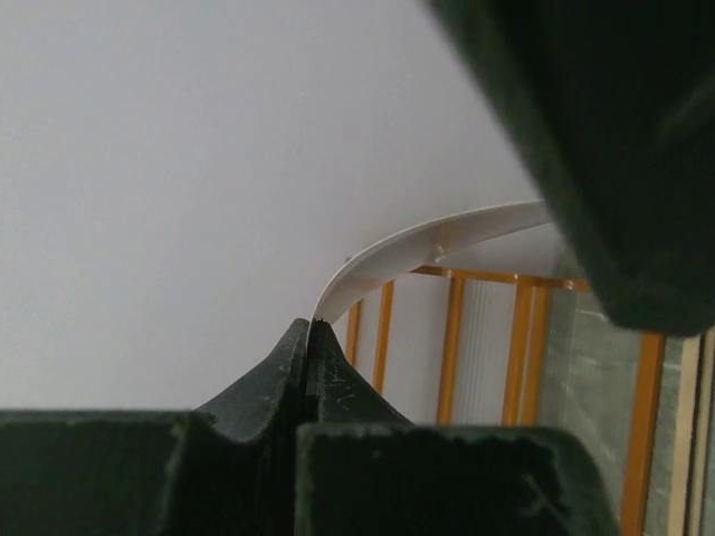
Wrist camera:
**Question:** What's the camera's distance to the surface at 3,297? Reply in plain English.
**Answer:** Approximately 49.1 cm.

**Question:** please estimate depth for the surface at 37,45
Reply in plain English.
**Answer:** It's about 47.7 cm away.

**Question:** What is the true 3D distance from the surface at 12,261 to the surface at 31,319? Reply in plain English.
**Answer:** I'd say 6.5 cm.

**Question:** Can you tell how far the surface at 12,261 is from the camera? Reply in plain English.
**Answer:** 49.0 cm from the camera.

**Question:** Say the depth of the surface at 448,273. Reply in plain English.
**Answer:** Roughly 58.1 cm from the viewpoint.

**Question:** Depth to the surface at 31,319, please. Reply in plain English.
**Answer:** Approximately 50.2 cm.

